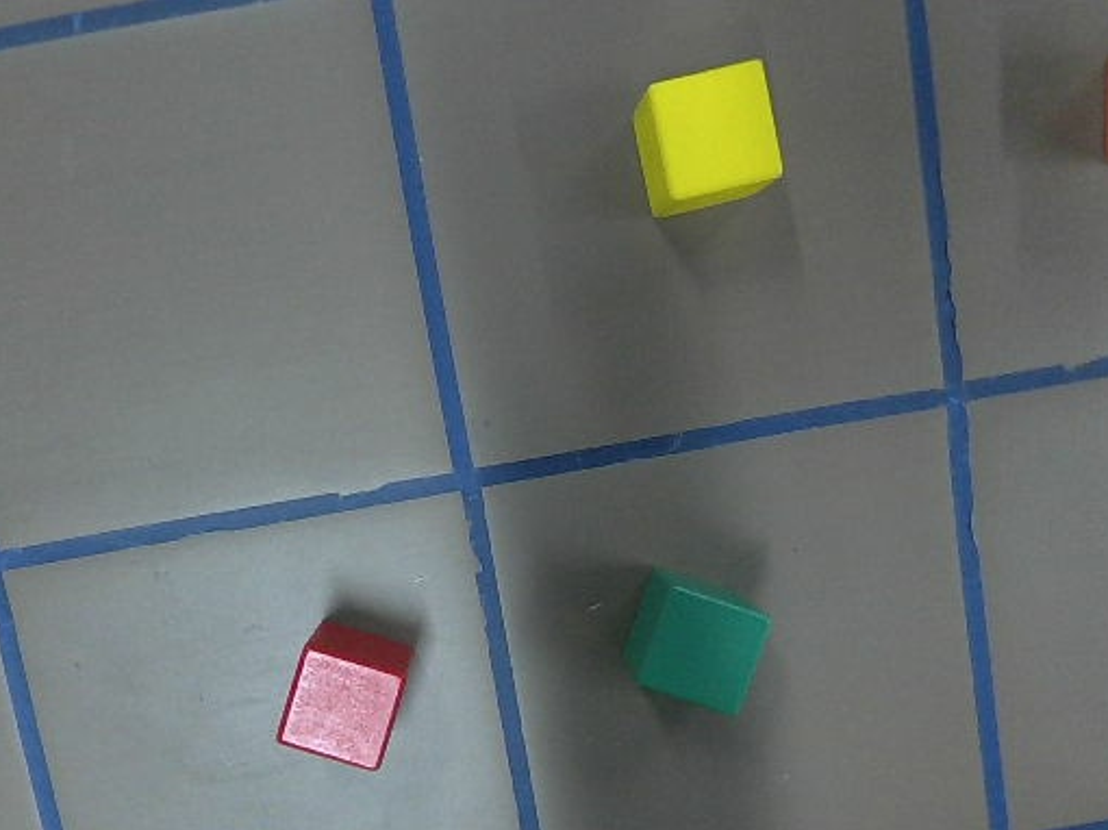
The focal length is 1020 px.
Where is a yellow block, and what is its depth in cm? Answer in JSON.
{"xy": [707, 129], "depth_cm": 41.8}
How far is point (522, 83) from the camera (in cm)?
46.1
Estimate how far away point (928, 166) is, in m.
0.471
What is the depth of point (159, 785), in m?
0.513
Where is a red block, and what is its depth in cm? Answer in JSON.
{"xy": [350, 676], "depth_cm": 45.6}
